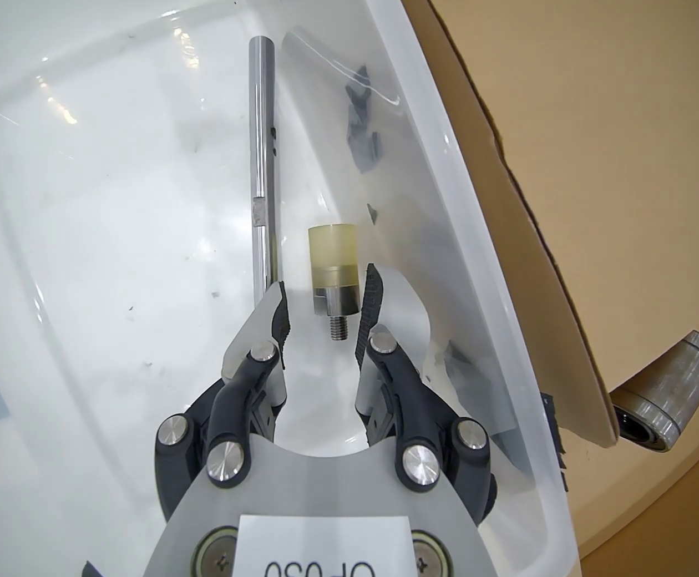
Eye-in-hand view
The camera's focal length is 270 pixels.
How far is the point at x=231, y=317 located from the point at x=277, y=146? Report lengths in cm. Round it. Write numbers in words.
ten centimetres

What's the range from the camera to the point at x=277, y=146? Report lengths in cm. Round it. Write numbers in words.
fourteen centimetres

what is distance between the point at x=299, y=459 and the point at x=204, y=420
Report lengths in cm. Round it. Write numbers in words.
three centimetres

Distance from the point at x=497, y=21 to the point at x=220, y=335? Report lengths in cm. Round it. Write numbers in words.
twenty-one centimetres

